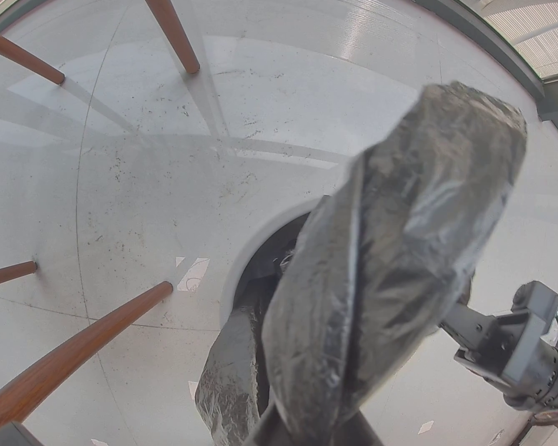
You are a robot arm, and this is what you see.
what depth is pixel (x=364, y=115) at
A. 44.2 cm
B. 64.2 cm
A.
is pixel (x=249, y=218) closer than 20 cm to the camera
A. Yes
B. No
B.
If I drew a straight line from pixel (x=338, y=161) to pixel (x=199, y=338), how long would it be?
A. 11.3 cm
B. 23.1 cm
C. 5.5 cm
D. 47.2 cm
D.
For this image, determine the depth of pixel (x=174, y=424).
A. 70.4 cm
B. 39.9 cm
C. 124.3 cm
B.
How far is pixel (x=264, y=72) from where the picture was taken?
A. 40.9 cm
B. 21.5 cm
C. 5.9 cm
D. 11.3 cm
A.
